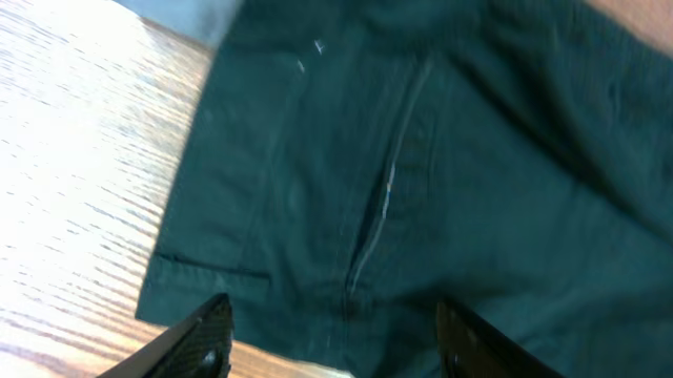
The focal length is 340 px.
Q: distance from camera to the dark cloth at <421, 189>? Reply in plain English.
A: In camera coordinates, the dark cloth at <421, 189> has a depth of 205 millimetres.
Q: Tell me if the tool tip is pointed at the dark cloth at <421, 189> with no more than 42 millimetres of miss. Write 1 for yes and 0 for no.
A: 0
